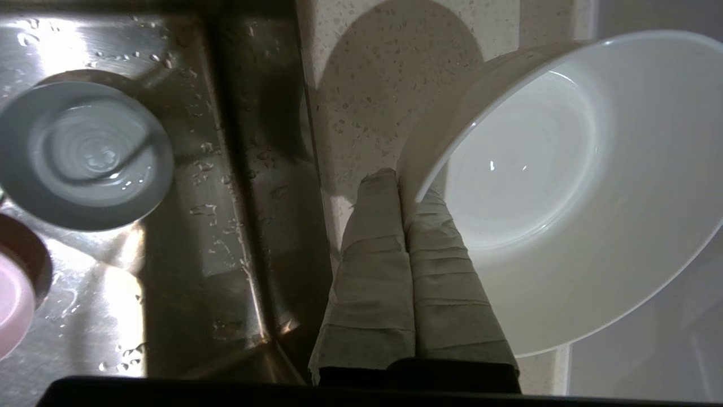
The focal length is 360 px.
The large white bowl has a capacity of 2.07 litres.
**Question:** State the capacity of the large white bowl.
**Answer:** 2.07 litres

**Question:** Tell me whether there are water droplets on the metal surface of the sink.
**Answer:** Yes, there are water droplets on the metal.

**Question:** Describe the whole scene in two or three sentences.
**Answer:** A wet stainless steel sink on the left holds a pale blue-grey bowl and a pink dish that is partly cut off by the edge of the view. To the right, a large white bowl is tilted over a speckled light counter, with its rim at the tips of two tape-wrapped gripper fingers.

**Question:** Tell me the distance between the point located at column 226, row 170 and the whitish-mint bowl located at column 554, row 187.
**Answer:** 30.5 cm

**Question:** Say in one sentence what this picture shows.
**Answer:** A gripper with tape-wrapped fingers is at the rim of a large white bowl beside a wet metal sink with smaller dishes in it.

